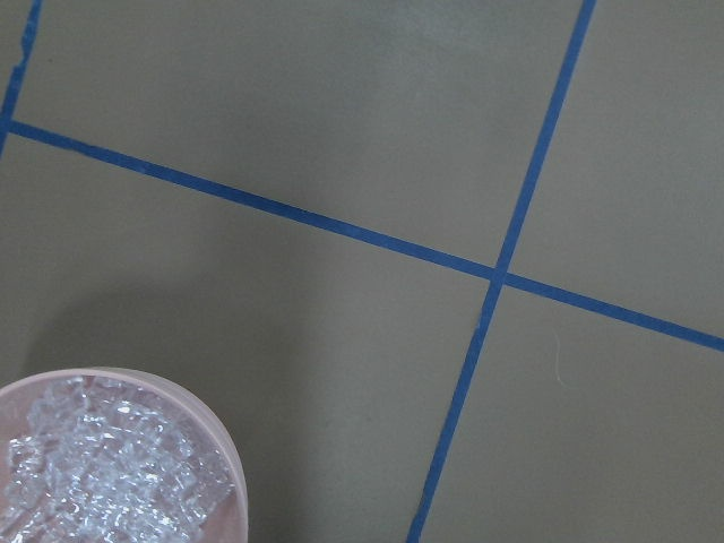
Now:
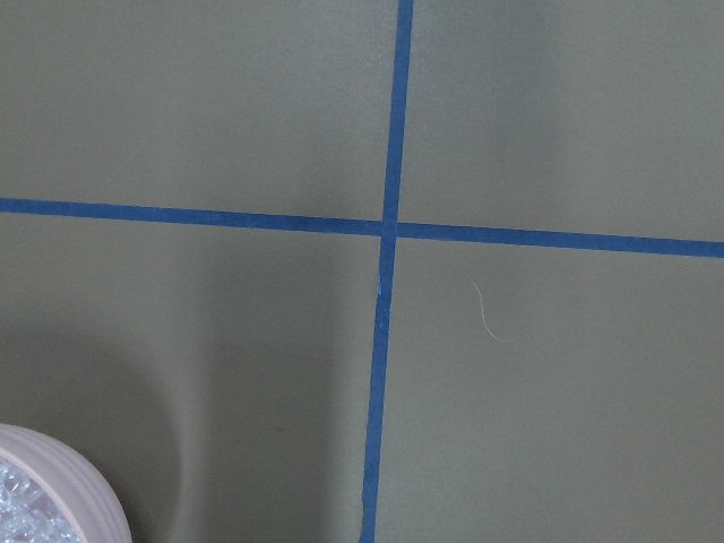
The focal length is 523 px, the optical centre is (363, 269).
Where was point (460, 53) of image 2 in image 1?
[594, 144]
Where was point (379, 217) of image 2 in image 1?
[493, 265]
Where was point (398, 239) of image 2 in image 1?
[504, 286]
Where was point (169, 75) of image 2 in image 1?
[341, 95]
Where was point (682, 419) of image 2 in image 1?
[685, 476]
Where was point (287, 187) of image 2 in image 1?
[422, 220]
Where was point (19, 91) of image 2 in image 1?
[200, 72]
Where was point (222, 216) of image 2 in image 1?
[360, 231]
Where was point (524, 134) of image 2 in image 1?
[627, 225]
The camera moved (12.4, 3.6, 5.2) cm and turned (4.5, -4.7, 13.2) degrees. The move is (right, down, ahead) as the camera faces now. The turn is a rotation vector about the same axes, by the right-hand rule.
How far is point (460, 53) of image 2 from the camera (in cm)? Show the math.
Same point in image 1: (594, 144)
Lens distortion: small
Corrected for the turn = (594, 144) rotated by (-4.5, 4.7, -13.2) degrees = (611, 128)
Disparity in x = 611 - 460 = 151 px
Pixels from centre = 611 - 363 = 248 px
Depth = (focal length × move right - pixels from centre × move ahead) / disparity = (523 × 12.4 - 248 × 5.2) / 151 = (6485.2 - 1289.6) / 151 = 5195.6 / 151 = 34.4 cm
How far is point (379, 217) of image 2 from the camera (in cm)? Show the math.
Same point in image 1: (493, 265)
Lens distortion: small
Corrected for the turn = (493, 265) rotated by (-4.5, 4.7, -13.2) degrees = (540, 271)
Disparity in x = 540 - 379 = 161 px
Pixels from centre = 540 - 363 = 177 px
Depth = (focal length × move right - pixels from centre × move ahead) / disparity = (523 × 12.4 - 177 × 5.2) / 161 = (6485.2 - 920.4) / 161 = 5564.8 / 161 = 34.6 cm
